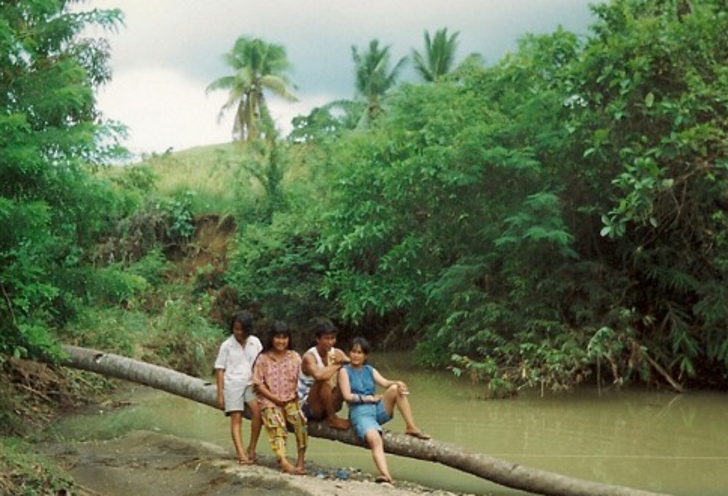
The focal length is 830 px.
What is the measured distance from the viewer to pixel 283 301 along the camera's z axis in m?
19.2

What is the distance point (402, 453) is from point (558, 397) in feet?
20.9

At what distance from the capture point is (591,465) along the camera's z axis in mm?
8927

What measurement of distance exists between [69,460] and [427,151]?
28.5ft

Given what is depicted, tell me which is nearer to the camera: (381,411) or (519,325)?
(381,411)

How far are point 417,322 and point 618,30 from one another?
680 cm

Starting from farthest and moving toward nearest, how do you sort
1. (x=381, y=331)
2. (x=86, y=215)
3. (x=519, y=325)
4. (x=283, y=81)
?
(x=283, y=81) > (x=381, y=331) > (x=519, y=325) > (x=86, y=215)

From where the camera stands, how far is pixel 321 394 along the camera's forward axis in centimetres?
739

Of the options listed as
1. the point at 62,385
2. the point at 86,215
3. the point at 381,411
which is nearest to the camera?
the point at 381,411

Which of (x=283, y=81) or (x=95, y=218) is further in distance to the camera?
(x=283, y=81)

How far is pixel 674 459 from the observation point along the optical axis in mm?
9112

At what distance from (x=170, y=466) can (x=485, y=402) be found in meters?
6.34

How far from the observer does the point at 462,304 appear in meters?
14.9

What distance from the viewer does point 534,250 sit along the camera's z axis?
47.3 feet

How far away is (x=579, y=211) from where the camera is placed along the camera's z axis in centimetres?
1415

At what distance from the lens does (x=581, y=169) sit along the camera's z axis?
13886 mm

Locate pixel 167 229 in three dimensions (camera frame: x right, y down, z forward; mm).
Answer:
(-5466, -523, 22976)

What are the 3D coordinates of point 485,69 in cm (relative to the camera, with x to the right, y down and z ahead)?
(225, -332, 1561)

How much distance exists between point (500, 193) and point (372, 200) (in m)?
2.64

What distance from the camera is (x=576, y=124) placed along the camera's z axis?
1294 centimetres

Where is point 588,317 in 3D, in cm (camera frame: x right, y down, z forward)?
(362, 113, 1359)

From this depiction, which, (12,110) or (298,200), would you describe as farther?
(298,200)

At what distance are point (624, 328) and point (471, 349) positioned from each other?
2.72 m
